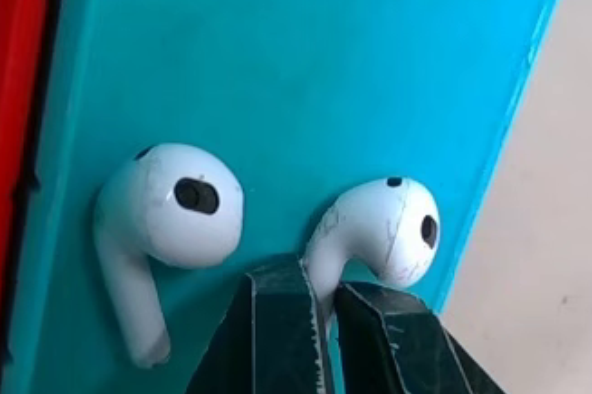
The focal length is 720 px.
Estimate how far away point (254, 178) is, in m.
0.093
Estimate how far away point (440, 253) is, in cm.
11.2
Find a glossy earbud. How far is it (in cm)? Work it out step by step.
Location: (379, 232)
Endpoints: (302, 261), (439, 219)
Size in pixels = √((439 − 302)² + (261 − 219)²) = 143 px
Actual size ≈ 1.9 cm
Depth = focal length × actual size ÷ size in pixels = 720 × 1.9 ÷ 143 = 9.6 cm
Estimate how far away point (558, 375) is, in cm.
16.8
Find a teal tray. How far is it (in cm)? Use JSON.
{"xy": [297, 35], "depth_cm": 9.0}
